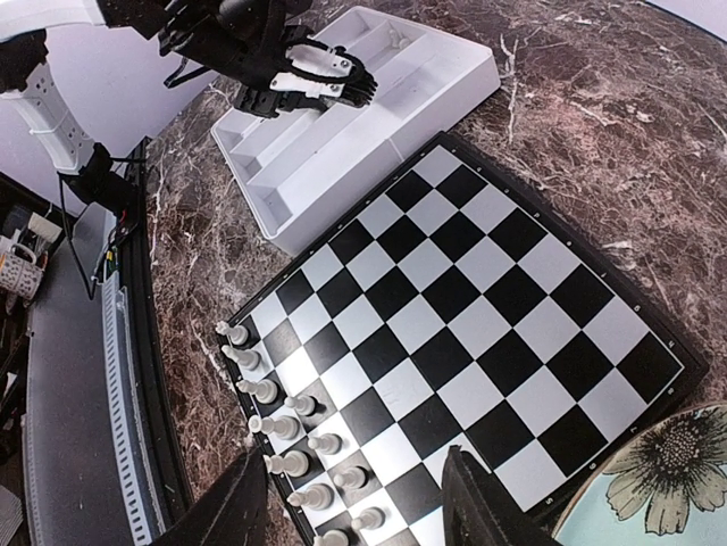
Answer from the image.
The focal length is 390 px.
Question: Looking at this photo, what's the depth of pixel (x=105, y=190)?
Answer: It's 55.2 centimetres away.

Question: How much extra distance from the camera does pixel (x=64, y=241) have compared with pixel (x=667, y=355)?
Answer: It's 60.0 centimetres deeper.

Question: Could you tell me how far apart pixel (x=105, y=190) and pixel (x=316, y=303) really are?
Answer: That's roughly 48.3 centimetres.

